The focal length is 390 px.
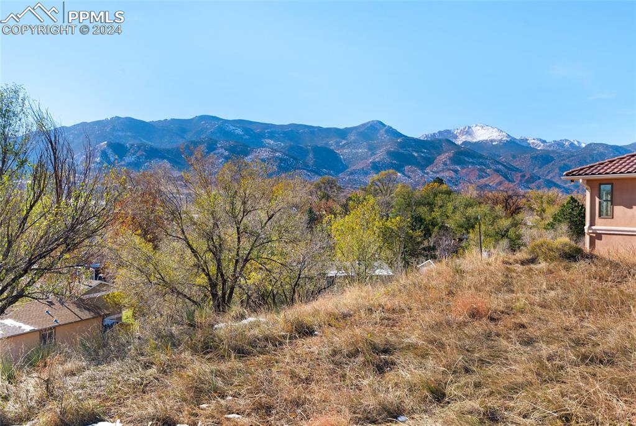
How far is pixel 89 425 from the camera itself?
11.0ft

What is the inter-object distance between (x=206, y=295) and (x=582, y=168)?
46.7 feet

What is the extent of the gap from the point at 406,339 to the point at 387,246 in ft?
81.4

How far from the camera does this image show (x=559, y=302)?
18.4 feet

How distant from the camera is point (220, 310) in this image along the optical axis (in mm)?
9695

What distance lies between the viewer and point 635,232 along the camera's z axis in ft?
44.5

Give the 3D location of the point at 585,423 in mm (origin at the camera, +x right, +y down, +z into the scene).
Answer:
(1851, 1455, 2721)

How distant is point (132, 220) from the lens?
61.1 feet

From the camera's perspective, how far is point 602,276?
275 inches

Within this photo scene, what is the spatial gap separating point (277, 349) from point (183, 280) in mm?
8674

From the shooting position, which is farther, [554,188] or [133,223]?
[554,188]

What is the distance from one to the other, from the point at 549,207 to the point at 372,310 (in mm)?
37177

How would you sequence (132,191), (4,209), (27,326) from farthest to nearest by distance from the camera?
(27,326), (132,191), (4,209)

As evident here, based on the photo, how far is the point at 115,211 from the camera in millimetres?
7438

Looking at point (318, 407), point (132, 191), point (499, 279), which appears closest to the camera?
point (318, 407)

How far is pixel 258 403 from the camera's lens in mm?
3484

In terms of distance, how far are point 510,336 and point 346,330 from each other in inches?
74.7

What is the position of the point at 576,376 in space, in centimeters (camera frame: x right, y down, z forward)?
(216, 137, 329)

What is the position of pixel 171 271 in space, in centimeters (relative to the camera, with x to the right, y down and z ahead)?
(-465, 185, 1246)

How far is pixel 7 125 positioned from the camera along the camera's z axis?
6289 millimetres

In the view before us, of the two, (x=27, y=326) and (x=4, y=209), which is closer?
(x=4, y=209)

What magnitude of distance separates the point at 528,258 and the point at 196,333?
7662 mm

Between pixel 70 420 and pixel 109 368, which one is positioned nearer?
pixel 70 420
